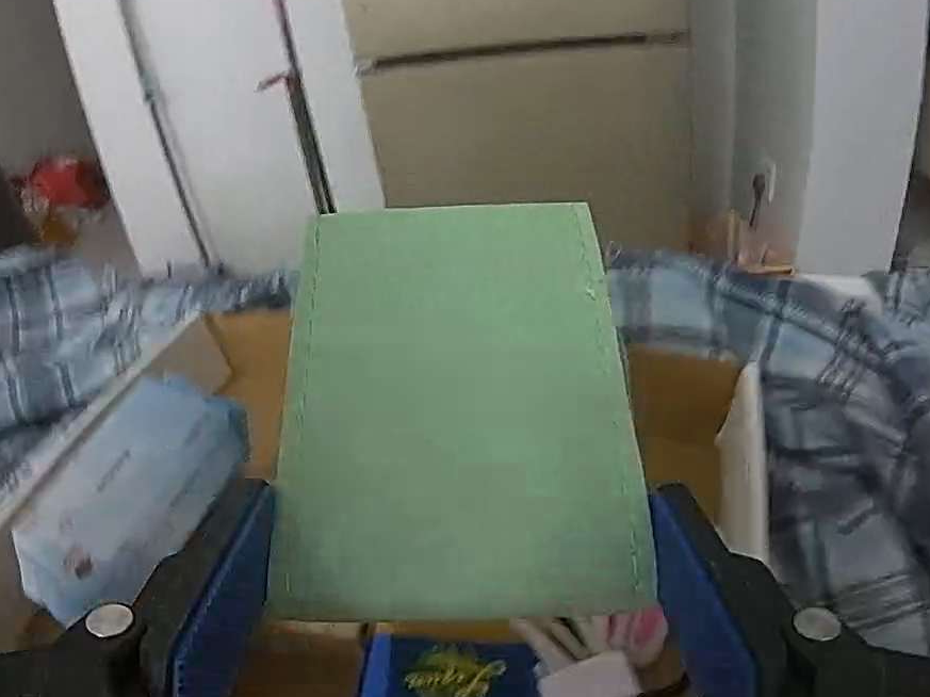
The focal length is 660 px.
Estimate the offset from the camera to the light blue tissue pack in centimeters, expressed along x right, y up, z backward. [-9.0, -4.5, -16.9]
